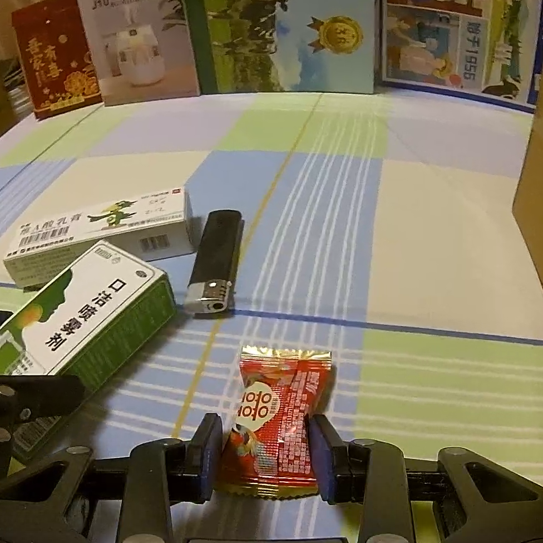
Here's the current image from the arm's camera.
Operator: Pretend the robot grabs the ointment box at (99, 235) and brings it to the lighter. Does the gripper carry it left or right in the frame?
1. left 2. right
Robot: 2.
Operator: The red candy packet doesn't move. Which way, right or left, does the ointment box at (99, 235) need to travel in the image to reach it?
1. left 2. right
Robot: 2.
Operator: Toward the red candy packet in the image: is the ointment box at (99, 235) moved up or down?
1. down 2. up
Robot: 1.
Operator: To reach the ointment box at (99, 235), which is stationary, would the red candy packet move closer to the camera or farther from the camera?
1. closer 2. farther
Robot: 2.
